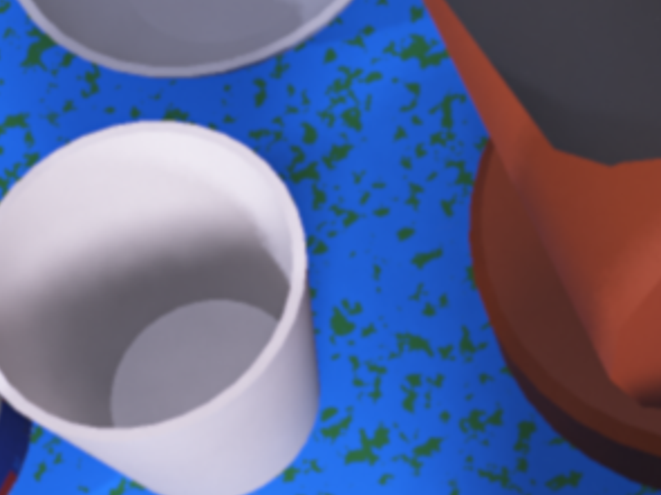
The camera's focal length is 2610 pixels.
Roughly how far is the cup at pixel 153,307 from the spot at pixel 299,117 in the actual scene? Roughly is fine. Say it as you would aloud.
seventy-two millimetres
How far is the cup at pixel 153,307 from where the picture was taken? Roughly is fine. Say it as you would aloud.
seven hundred seventeen millimetres
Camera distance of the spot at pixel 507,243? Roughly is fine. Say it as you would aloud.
six hundred seventy-four millimetres
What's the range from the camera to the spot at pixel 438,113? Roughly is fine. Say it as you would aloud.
seven hundred thirty-five millimetres
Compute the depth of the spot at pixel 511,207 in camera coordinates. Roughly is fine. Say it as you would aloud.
six hundred seventy-eight millimetres
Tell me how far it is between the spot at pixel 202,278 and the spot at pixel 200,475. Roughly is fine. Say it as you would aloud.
sixty-seven millimetres
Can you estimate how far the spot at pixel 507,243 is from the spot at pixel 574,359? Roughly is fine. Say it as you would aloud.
thirty-eight millimetres
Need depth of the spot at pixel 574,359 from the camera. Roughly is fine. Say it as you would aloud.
six hundred fifty-six millimetres
